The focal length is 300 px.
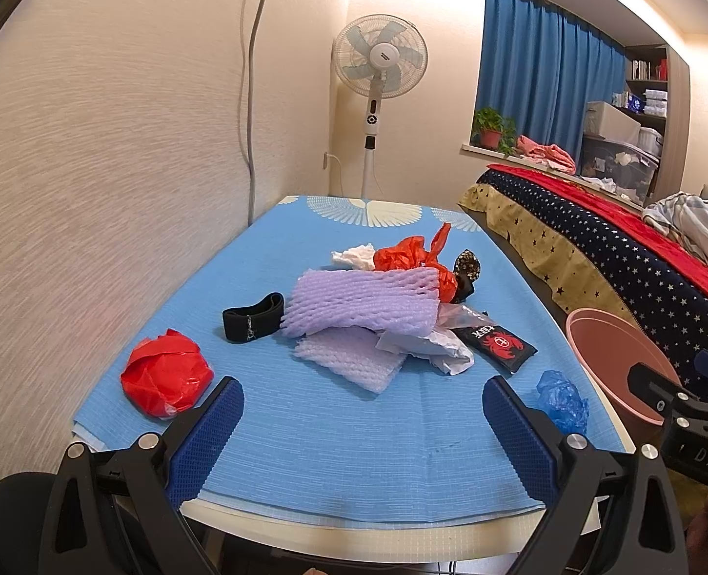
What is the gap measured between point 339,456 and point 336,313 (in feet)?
0.38

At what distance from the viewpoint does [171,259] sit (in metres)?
0.29

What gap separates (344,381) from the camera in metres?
0.23

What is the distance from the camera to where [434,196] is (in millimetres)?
1684

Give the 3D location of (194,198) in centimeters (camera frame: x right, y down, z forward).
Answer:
(-19.4, -10.9, 31.8)

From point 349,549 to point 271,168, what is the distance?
2.076 ft

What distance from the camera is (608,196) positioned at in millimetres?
1527

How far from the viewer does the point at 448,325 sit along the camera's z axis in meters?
0.27

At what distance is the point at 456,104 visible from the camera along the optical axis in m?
1.39

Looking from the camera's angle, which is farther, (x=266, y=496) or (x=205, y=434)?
(x=266, y=496)

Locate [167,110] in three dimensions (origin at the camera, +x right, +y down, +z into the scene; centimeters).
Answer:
(-18.8, -17.7, 21.8)

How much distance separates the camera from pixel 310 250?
446 millimetres

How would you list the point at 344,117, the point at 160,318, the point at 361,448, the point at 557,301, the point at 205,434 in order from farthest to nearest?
1. the point at 344,117
2. the point at 557,301
3. the point at 160,318
4. the point at 361,448
5. the point at 205,434

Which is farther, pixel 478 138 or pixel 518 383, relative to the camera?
pixel 478 138

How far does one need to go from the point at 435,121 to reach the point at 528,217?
98.7 centimetres

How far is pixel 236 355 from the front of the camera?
0.812ft

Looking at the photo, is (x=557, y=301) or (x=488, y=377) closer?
(x=488, y=377)

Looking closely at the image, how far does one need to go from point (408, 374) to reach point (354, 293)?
8.6cm

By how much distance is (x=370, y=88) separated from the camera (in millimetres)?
1195

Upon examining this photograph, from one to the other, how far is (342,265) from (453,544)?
0.33m

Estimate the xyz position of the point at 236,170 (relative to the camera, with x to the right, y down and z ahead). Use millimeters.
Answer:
(-184, -184, 422)

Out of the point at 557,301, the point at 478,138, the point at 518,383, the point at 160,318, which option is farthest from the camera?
the point at 478,138

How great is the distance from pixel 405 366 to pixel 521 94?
257.7 cm
